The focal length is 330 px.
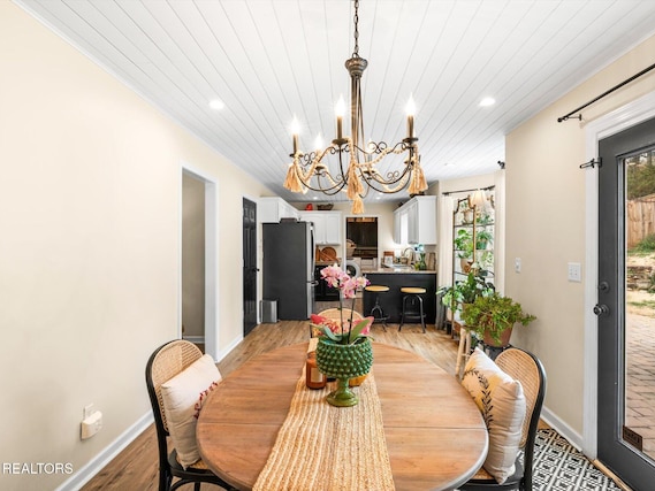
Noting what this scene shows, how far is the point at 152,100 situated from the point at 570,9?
8.67 ft

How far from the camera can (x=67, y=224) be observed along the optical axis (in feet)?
5.89

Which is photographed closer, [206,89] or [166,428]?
[166,428]

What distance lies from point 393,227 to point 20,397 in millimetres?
7136

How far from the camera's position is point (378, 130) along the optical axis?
3.11 m

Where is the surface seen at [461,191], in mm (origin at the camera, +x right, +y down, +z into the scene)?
(2058, -832, 4949)

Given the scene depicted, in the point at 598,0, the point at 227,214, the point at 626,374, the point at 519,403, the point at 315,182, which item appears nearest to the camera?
the point at 519,403

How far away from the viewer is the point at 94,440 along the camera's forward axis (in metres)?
2.00

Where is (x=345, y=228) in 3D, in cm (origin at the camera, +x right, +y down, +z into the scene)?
(46, -42, 790)

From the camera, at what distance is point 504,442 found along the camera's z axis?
1.16 m

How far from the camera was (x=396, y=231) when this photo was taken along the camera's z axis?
746 centimetres

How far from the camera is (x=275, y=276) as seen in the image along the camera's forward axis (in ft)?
19.0

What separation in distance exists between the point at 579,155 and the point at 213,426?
2.60 metres

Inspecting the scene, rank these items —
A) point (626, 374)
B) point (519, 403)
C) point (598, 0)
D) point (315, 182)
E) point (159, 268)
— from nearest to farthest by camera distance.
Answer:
point (519, 403) → point (598, 0) → point (626, 374) → point (159, 268) → point (315, 182)

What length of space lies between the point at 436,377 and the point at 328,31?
1.81m

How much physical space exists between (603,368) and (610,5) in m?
1.93

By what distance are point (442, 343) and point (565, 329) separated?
2.30 metres

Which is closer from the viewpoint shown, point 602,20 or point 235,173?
point 602,20

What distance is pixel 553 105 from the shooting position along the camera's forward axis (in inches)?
94.7

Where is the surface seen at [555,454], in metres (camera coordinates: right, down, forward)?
(1.47, 1.35, 2.06)

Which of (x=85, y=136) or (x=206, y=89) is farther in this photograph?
(x=206, y=89)

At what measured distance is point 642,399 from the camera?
1706 mm

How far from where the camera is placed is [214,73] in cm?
208
